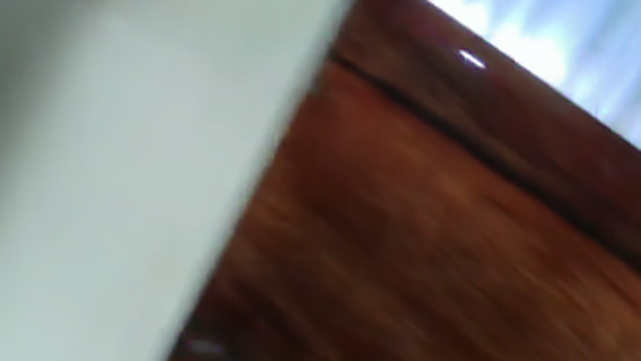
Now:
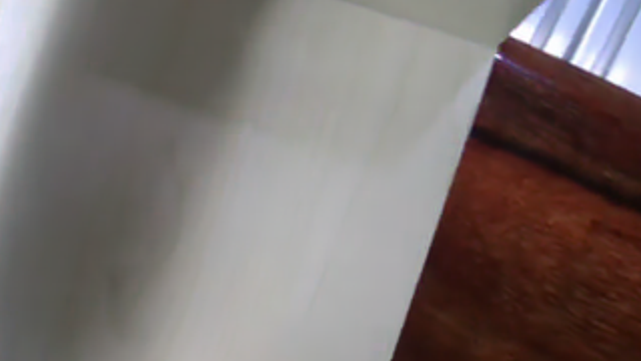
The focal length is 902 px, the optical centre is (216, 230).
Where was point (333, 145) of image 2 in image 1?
[192, 41]
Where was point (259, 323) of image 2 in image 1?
[98, 196]
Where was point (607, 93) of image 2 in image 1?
[518, 75]
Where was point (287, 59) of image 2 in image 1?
out of view
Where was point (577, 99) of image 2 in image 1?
[489, 76]
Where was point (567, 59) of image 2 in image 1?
[486, 37]
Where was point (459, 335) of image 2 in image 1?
[341, 282]
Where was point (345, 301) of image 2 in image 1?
[180, 188]
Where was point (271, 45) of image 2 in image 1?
out of view
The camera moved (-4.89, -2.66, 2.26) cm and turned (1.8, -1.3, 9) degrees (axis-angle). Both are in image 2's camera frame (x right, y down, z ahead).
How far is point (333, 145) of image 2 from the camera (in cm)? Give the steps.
In image 1: (192, 41)
Lens distortion: small
With the camera's turn undone = (192, 41) rotated by (-1.8, 1.3, -9) degrees = (186, 75)
Shift in x = 186 − 333 = -147 px
Pixels from centre = 186 − 216 = -30 px
Depth = (focal length × move right − pixels from centre × move ahead) / shift = (902 × (-4.89) − (-30) × 2.26) / (-147) = (-4410.78 − (-67.8)) / (-147) = -4342.98 / (-147) = 29.5 cm
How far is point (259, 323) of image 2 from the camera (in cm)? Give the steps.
In image 1: (98, 196)
Lens distortion: small
With the camera's turn undone = (98, 196) rotated by (-1.8, 1.3, -9) degrees = (117, 242)
Shift in x = 117 − 259 = -142 px
Pixels from centre = 117 − 216 = -99 px
Depth = (focal length × move right − pixels from centre × move ahead) / shift = (902 × (-4.89) − (-99) × 2.26) / (-142) = (-4410.78 − (-223.74)) / (-142) = -4187.04 / (-142) = 29.5 cm
